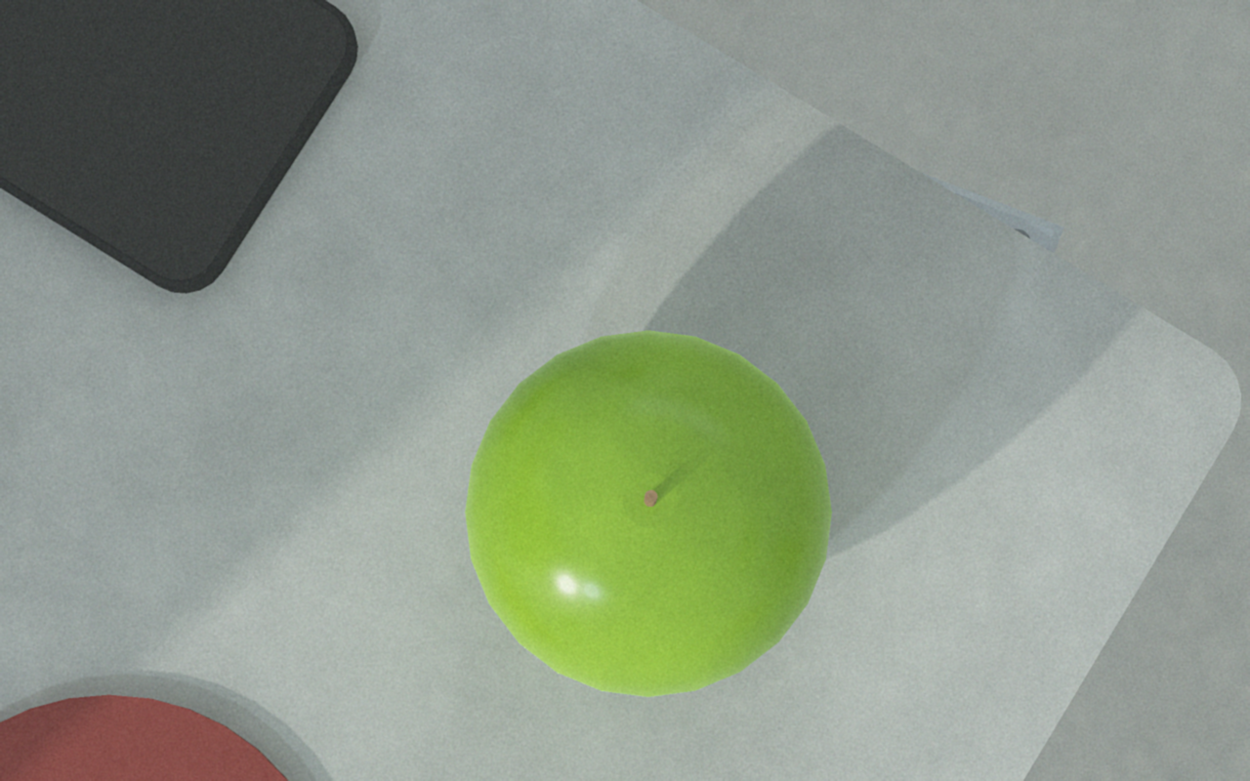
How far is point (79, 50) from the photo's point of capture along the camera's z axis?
2.231 feet

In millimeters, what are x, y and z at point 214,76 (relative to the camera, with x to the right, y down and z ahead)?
(-91, -69, 680)

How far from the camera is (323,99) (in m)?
0.680

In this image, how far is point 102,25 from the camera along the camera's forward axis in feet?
2.234

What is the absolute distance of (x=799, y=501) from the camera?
0.620m

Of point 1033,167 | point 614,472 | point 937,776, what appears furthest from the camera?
point 1033,167

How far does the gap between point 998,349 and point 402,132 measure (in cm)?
14.1

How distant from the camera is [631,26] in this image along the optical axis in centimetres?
69.0

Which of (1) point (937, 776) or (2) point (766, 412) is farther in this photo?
(1) point (937, 776)

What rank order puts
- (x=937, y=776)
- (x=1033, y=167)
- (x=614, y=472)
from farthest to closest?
(x=1033, y=167), (x=937, y=776), (x=614, y=472)

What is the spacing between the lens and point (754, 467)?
614 millimetres

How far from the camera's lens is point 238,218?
67.6 centimetres

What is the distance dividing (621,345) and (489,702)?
0.305 feet

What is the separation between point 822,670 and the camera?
67.4 cm

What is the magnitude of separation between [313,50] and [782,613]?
0.167 metres

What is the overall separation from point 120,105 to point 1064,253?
71.4 centimetres

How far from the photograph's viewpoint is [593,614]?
612 millimetres

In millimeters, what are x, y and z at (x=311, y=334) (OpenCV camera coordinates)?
(-69, -12, 682)

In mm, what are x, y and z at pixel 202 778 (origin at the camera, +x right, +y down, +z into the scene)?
(-91, 84, 666)

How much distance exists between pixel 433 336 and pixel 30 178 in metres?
0.095

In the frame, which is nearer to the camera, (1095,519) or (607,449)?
(607,449)

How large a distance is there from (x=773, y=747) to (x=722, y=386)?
0.095 meters
